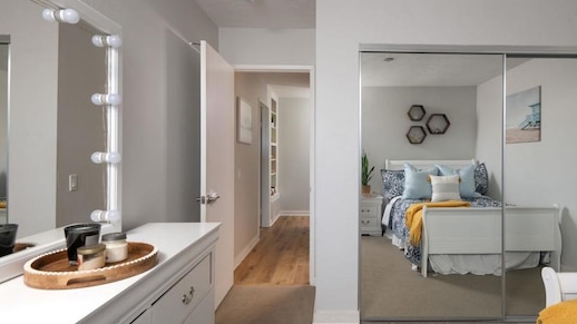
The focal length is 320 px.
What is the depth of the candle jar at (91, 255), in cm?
105.7
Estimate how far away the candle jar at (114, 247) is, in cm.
115.6
